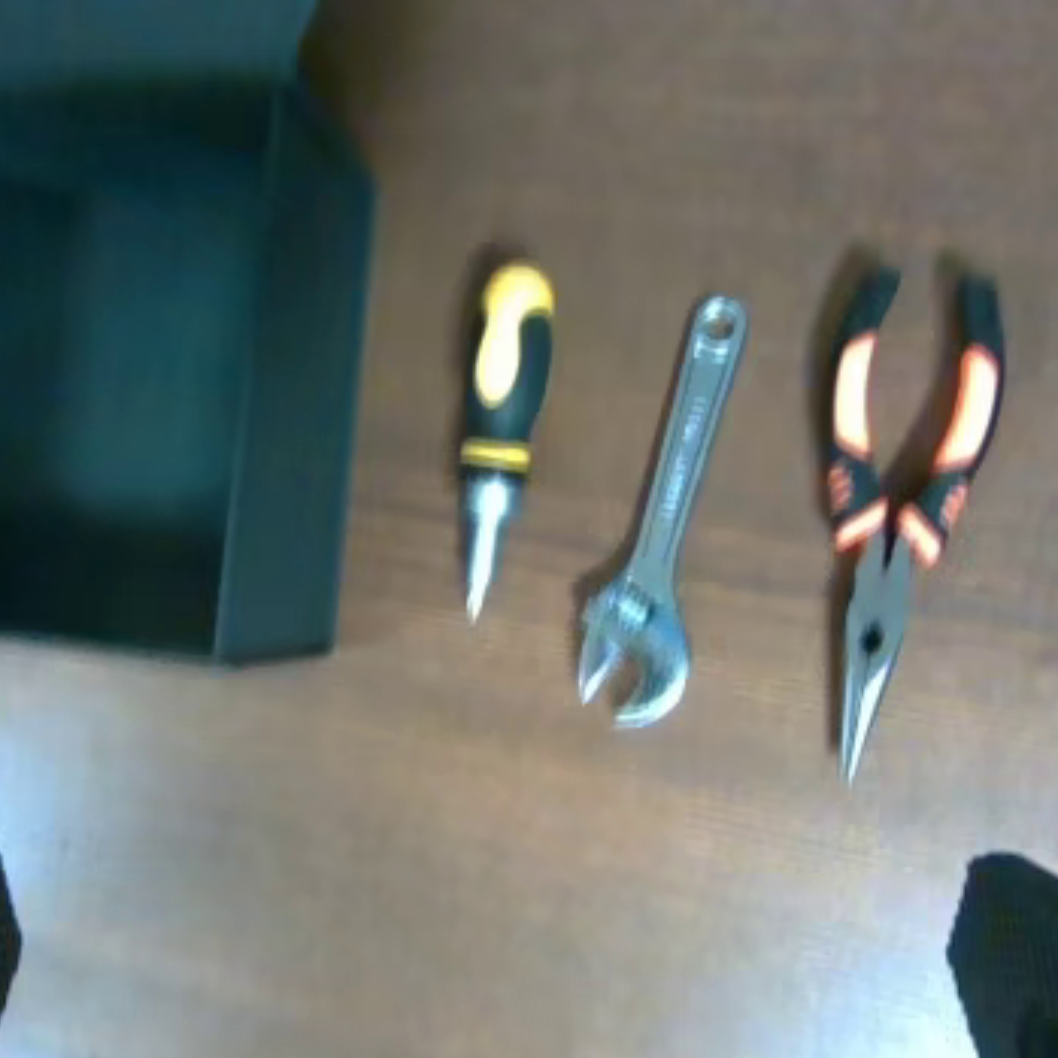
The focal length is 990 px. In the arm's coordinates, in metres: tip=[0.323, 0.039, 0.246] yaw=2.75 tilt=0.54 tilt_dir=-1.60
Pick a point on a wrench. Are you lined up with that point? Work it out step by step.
Wrench: pixel (635, 632)
Spot straight below the gripper: (637, 699)
Gap right in the picture: about -0.001 m
Gap up in the picture: about 0.023 m
Picture right, in the arm's axes = (cos(yaw), sin(yaw)) = (cos(2.75), sin(2.75)) = (-0.924, 0.382)
Picture up, in the arm's axes = (-sin(yaw), cos(yaw)) = (-0.382, -0.924)
Move = gap right * picture right + gap up * picture up = -0.001 * (-0.924, 0.382) + 0.023 * (-0.382, -0.924) = (-0.008, -0.022) m
Goal = tip + move = (0.323, 0.039) + (-0.008, -0.022) = (0.315, 0.017) m
Distance to move = sqrt((-0.008)^2 + (-0.022)^2) = 0.023 m
Lined up (within 0.02 m)? 0.023 >= 0.02, so no
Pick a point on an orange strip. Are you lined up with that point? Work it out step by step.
Orange strip: pixel (971, 419)
Spot straight below the gripper: (637, 699)
Gap right in the picture: about 0.107 m
Gap up in the picture: about 0.091 m
Picture right, in the arm's axes = (cos(yaw), sin(yaw)) = (cos(2.75), sin(2.75)) = (-0.924, 0.382)
Picture up, in the arm's axes = (-sin(yaw), cos(yaw)) = (-0.382, -0.924)
Move = gap right * picture right + gap up * picture up = 0.107 * (-0.924, 0.382) + 0.091 * (-0.382, -0.924) = (-0.134, -0.043) m
Goal = tip + move = (0.323, 0.039) + (-0.134, -0.043) = (0.189, -0.004) m
Distance to move = sqrt((-0.134)^2 + (-0.043)^2) = 0.141 m
Lined up (within 0.02 m)? 0.141 >= 0.02, so no
